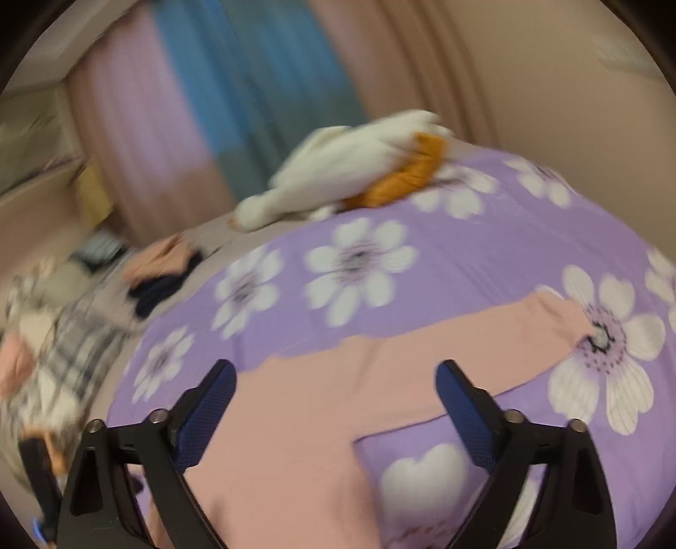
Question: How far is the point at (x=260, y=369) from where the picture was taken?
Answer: approx. 0.418 metres

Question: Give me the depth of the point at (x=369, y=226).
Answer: approx. 0.561 metres

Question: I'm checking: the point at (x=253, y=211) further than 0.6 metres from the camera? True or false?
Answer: true

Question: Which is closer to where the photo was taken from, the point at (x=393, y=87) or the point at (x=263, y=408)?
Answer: the point at (x=263, y=408)

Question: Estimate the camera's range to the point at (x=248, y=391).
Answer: approx. 0.380 metres

